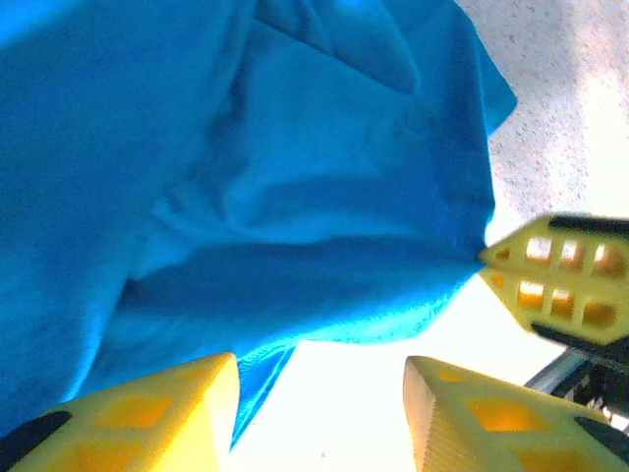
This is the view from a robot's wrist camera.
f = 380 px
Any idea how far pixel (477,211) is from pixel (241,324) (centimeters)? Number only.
15.1
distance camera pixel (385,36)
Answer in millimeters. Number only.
194
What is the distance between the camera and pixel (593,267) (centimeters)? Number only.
13.9
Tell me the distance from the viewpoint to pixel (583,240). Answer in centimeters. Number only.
14.1
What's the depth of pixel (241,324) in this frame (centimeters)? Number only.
16.7
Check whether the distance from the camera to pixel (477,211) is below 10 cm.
No
